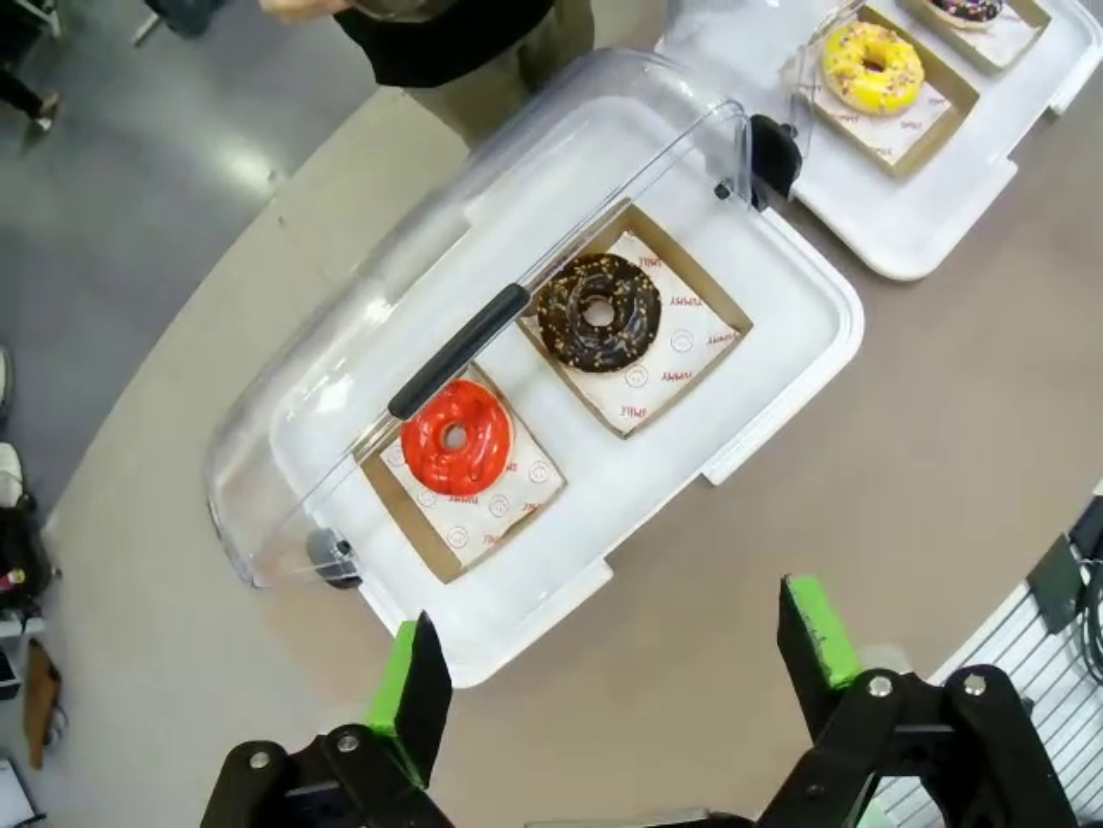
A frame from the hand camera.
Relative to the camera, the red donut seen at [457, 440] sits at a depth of 0.496 m.
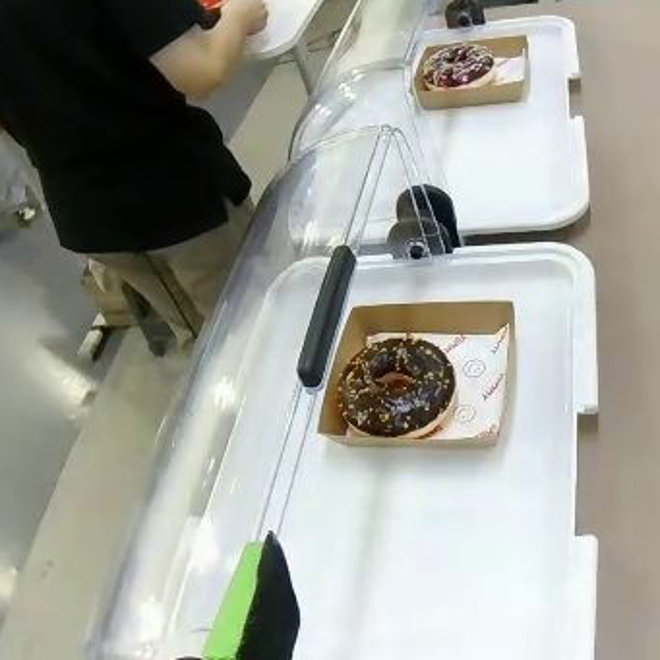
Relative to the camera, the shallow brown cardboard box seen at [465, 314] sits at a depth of 0.587 m.
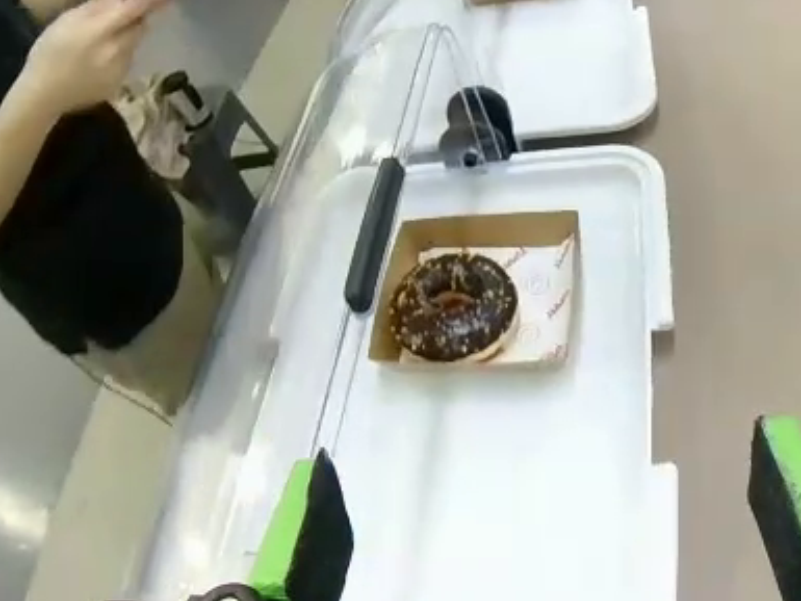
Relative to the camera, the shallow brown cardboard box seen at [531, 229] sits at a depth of 0.580 m.
